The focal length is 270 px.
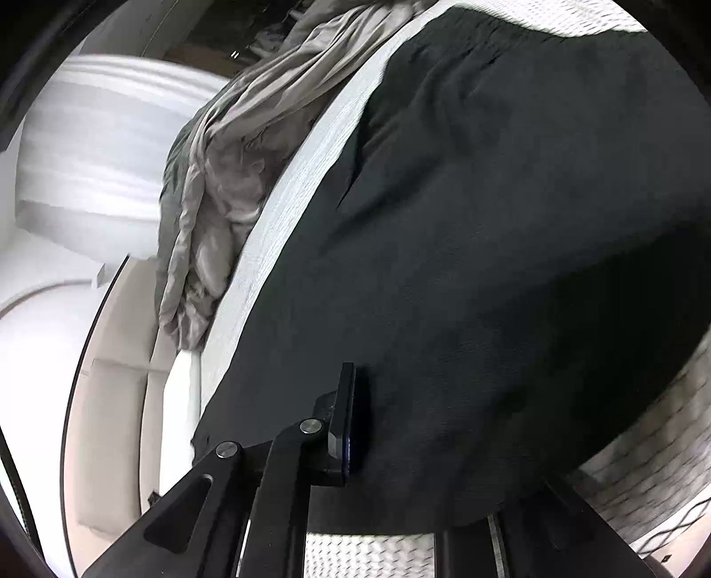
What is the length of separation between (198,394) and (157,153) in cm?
164.5

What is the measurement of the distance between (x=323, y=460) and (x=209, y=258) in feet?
2.626

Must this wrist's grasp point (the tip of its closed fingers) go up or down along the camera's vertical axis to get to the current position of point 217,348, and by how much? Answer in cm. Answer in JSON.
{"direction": "down", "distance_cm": 9.8}

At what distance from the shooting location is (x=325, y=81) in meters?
0.481

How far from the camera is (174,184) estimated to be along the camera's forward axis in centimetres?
59.3

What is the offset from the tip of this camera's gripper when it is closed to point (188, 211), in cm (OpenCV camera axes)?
(-47.6, -28.0, 46.0)

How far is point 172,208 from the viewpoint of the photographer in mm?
610

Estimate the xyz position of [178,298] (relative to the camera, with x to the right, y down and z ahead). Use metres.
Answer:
(-0.619, -0.017, 0.752)

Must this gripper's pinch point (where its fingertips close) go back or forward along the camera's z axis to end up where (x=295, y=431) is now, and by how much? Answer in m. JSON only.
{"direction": "back", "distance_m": 0.050}

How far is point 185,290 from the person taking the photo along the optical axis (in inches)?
29.83

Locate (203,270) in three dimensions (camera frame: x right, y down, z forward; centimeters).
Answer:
(-49.1, -10.0, 71.8)

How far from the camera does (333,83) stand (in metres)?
0.494

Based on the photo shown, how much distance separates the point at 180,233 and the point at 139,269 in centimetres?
170.1

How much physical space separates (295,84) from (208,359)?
0.882 meters

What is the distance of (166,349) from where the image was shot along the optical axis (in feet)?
4.486

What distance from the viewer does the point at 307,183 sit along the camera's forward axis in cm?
42.2

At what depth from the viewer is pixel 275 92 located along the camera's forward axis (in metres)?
0.449

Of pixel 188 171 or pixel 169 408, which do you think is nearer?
pixel 188 171

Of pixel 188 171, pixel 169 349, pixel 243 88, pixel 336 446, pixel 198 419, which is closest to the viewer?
pixel 336 446

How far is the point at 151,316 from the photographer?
1454 millimetres

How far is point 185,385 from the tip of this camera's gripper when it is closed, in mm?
1065

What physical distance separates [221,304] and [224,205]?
1.150 ft

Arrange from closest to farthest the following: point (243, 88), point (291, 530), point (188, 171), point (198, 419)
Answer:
point (291, 530) → point (243, 88) → point (188, 171) → point (198, 419)

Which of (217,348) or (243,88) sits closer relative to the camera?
(243,88)

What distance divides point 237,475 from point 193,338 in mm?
1032

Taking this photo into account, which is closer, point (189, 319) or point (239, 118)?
point (239, 118)

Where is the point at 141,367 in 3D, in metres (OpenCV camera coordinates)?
(-1.352, 0.384, 1.196)
